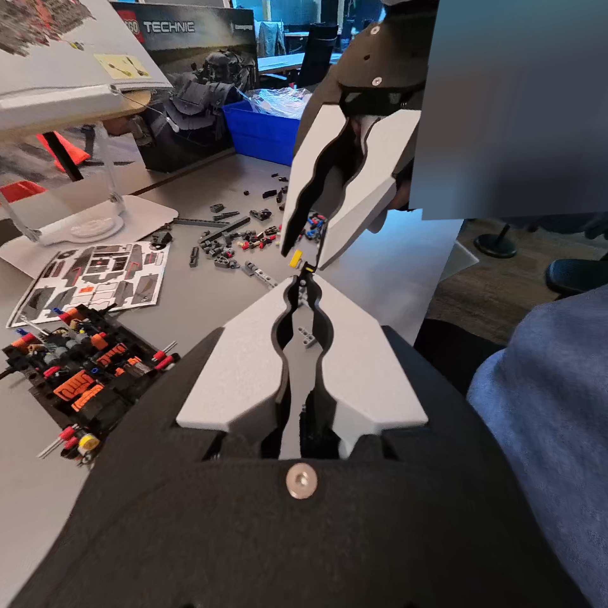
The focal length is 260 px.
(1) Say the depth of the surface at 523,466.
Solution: approximately 19 centimeters
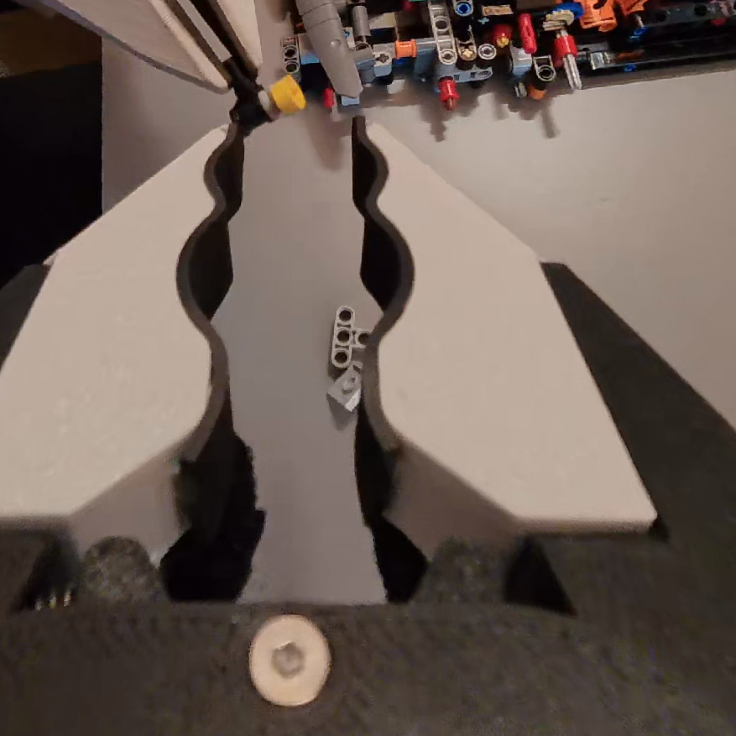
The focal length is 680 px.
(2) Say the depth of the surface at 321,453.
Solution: approximately 27 centimeters
